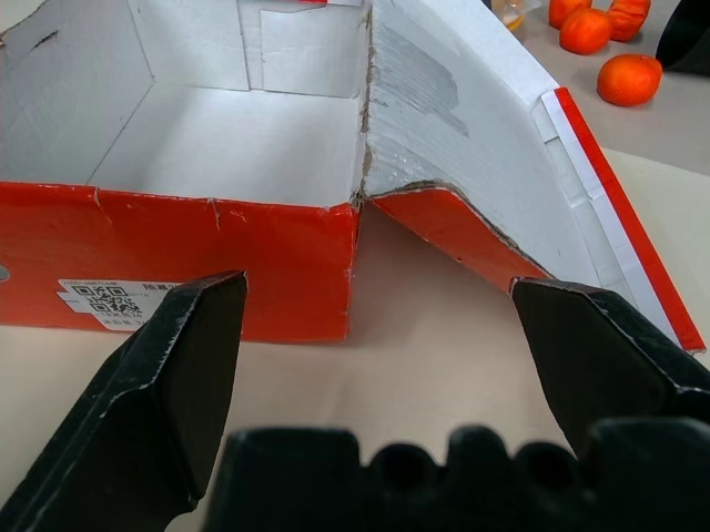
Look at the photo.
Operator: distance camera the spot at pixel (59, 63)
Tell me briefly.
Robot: The spot at pixel (59, 63) sits 8.4 in from the camera.
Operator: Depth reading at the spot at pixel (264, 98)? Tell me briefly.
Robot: The spot at pixel (264, 98) sits 11.6 in from the camera.
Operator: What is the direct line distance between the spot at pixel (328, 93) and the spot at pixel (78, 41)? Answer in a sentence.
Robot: The distance of the spot at pixel (328, 93) from the spot at pixel (78, 41) is about 5.7 in.
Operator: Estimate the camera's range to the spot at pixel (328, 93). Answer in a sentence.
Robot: Relative to the camera, the spot at pixel (328, 93) sits at a depth of 11.6 in.
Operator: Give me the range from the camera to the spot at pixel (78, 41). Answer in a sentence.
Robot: Along the camera's viewing axis, the spot at pixel (78, 41) is 8.8 in out.
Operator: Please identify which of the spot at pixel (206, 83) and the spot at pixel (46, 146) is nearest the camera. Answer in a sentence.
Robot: From the camera's viewpoint, the closer of the spot at pixel (206, 83) and the spot at pixel (46, 146) is the spot at pixel (46, 146).
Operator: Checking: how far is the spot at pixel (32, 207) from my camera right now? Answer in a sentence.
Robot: From the viewpoint of this photo, the spot at pixel (32, 207) is 4.2 in away.
